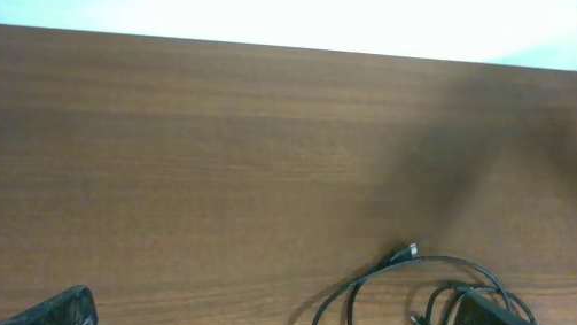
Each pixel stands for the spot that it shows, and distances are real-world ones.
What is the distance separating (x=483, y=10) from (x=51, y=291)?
2.360ft

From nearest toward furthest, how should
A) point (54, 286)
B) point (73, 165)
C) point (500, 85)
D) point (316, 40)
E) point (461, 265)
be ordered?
point (54, 286) → point (73, 165) → point (461, 265) → point (316, 40) → point (500, 85)

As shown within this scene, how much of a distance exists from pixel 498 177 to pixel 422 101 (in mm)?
169

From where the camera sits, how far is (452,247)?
499 mm

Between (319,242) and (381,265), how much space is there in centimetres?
8.4

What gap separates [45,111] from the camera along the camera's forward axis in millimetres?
487

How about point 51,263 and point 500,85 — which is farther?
point 500,85

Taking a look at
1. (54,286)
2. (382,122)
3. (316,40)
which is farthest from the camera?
(316,40)

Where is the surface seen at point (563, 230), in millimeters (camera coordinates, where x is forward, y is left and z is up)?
(549, -408, -101)

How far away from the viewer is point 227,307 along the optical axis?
405 mm

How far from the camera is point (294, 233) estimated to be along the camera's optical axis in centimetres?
46.6

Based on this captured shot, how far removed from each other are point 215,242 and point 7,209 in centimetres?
23.8

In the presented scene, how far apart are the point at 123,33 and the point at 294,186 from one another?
14.24 inches

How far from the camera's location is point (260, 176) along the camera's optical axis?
49.9 cm

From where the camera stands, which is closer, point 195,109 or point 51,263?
point 51,263

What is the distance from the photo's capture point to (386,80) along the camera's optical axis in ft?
2.097

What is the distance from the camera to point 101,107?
50.6 centimetres

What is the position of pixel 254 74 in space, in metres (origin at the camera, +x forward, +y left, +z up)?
(0.590, 0.054, 0.138)

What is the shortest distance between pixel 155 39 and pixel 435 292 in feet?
1.788

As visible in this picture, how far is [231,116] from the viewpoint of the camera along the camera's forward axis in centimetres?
54.0

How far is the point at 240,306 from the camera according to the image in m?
0.409

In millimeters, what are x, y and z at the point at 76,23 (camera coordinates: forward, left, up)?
(562, 320, 209)

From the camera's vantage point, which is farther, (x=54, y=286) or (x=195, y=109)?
(x=195, y=109)
